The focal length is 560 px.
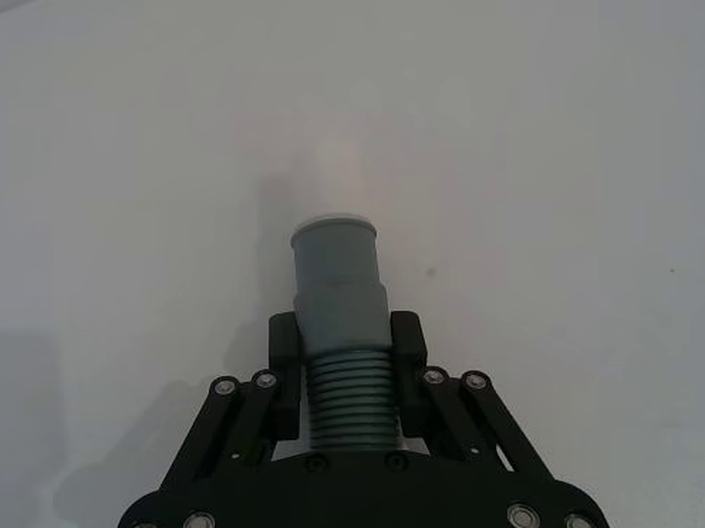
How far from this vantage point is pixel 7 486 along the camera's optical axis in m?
0.17

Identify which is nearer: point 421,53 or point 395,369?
point 395,369

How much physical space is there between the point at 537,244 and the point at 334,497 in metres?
0.13

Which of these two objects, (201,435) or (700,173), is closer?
(201,435)

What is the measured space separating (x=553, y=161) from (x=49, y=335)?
0.19 metres

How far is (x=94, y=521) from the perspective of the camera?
0.16 metres

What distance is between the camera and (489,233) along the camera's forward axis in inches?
8.00

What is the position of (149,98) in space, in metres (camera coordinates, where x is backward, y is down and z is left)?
(-0.230, -0.069, 0.085)

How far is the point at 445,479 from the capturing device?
0.378 feet

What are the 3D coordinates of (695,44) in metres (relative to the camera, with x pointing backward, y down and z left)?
(-0.257, -0.098, -0.153)

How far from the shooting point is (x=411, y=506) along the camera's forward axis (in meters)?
0.11

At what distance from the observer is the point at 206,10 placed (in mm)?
255

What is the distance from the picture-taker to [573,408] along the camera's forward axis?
0.18m

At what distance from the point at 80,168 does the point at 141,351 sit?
0.264ft

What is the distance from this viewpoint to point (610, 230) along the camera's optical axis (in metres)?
0.21

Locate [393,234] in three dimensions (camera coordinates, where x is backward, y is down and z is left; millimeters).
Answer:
(-200, -10, -14)

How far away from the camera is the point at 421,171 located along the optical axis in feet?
0.70

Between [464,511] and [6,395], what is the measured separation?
15.1 cm

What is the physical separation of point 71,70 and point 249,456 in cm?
19.4

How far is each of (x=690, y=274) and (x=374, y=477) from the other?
0.15m

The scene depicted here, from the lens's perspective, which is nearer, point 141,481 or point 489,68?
point 141,481
